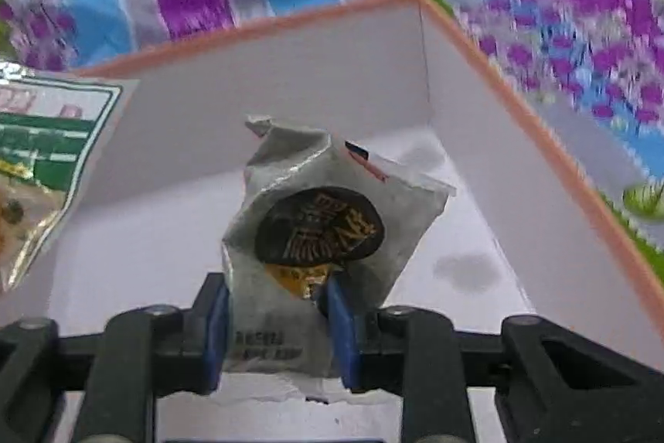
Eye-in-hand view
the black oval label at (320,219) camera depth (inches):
6
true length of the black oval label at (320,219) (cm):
3
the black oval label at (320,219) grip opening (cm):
2
